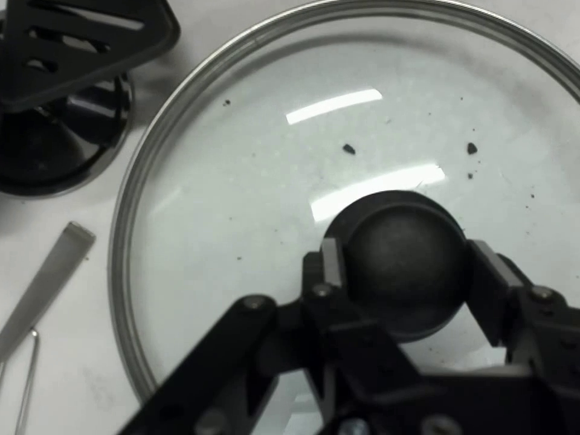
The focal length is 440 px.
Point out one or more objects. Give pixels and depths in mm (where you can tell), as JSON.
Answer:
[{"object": "smooth matt knob", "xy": [406, 260], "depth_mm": 157}, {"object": "clear lid", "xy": [403, 136]}]

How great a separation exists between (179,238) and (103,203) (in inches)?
1.77

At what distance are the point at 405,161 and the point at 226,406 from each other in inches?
6.84

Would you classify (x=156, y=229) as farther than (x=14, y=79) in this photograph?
Yes

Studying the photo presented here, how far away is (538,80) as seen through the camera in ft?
0.758

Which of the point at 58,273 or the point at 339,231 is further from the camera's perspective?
the point at 58,273

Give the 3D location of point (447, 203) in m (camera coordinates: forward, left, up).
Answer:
(0.230, -0.084, 0.007)

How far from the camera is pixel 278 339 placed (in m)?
0.116

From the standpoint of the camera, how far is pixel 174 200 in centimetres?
24.0

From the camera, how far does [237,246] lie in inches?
9.31

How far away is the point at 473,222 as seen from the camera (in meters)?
0.229

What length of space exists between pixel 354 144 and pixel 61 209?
0.159 meters

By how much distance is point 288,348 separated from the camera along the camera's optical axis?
118 mm

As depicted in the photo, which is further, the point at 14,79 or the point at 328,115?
the point at 328,115

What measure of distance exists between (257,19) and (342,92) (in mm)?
62

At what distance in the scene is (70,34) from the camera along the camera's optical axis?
0.683 ft

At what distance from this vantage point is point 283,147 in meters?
0.238

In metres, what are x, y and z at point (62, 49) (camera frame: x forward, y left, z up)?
(0.205, 0.101, 0.075)
